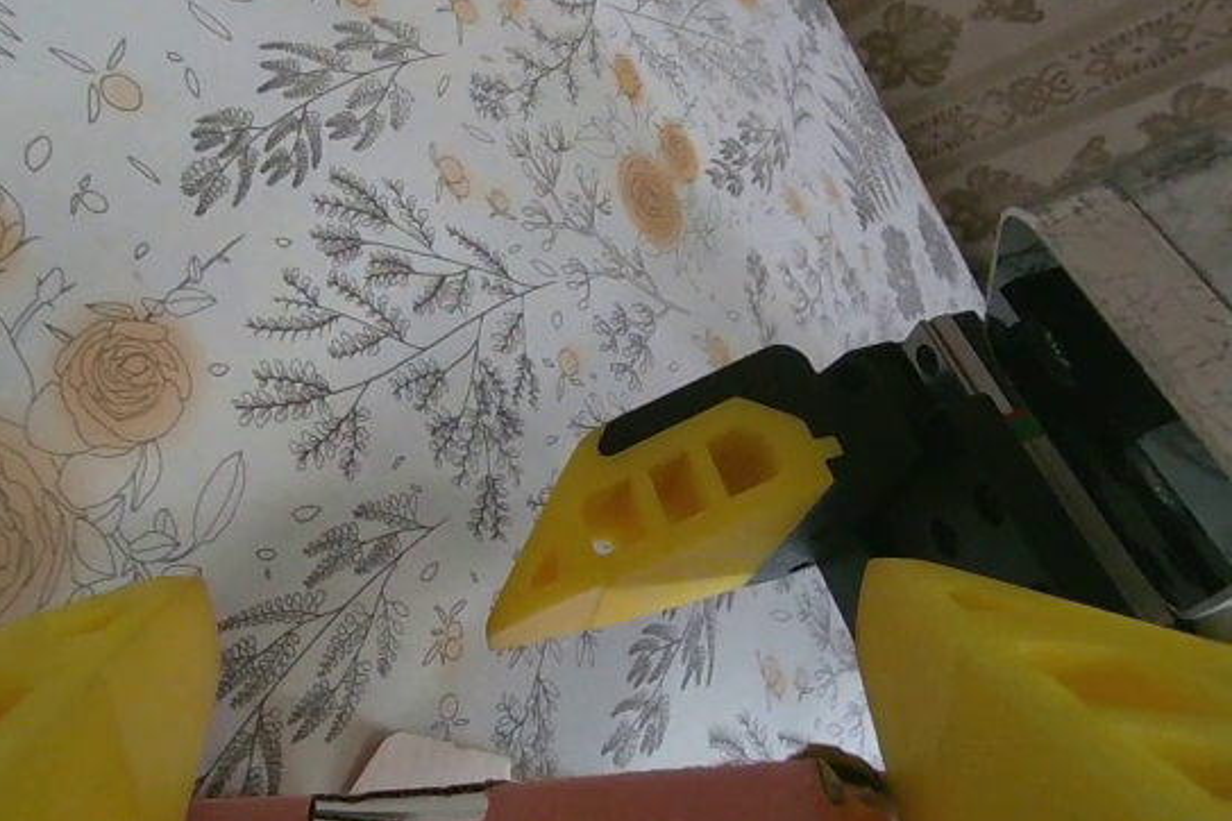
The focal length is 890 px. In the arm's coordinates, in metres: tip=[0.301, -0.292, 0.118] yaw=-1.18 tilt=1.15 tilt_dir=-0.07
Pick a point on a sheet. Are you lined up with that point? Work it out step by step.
Sheet: at (302, 125)
Going straight down, the gripper lands at: (131, 682)
Gap right in the picture: about 0.016 m
Gap up in the picture: about 0.134 m
Picture right, in the arm's axes = (cos(yaw), sin(yaw)) = (cos(-1.18), sin(-1.18)) = (0.381, -0.925)
Picture up, in the arm's axes = (-sin(yaw), cos(yaw)) = (0.925, 0.381)
Move = gap right * picture right + gap up * picture up = 0.016 * (0.381, -0.925) + 0.134 * (0.925, 0.381) = (0.130, 0.036) m
Target = tip + move = (0.301, -0.292) + (0.130, 0.036) = (0.431, -0.256) m
Distance to move = sqrt(0.130^2 + 0.036^2) = 0.135 m
Lined up (within 0.02 m)? 0.135 >= 0.02, so no
